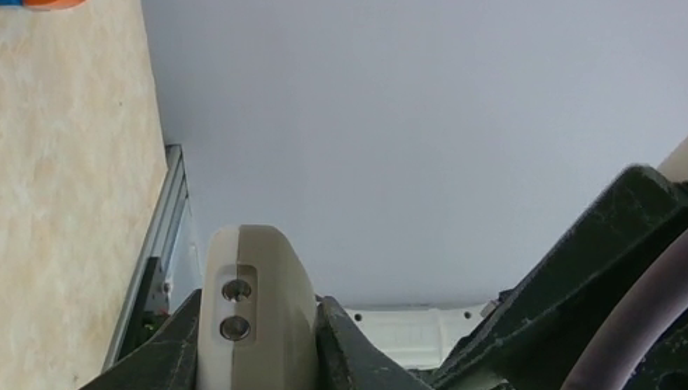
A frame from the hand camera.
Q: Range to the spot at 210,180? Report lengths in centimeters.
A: Depth: 79.1cm.
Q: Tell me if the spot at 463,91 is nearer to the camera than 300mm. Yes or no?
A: no
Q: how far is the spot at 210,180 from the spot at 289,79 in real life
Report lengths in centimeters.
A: The distance is about 17.4cm.
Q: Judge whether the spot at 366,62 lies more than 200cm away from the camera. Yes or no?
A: no
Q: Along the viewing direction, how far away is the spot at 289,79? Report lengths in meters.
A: Depth: 0.724m.
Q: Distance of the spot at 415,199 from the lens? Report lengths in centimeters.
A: Roughly 82.9cm from the viewpoint.
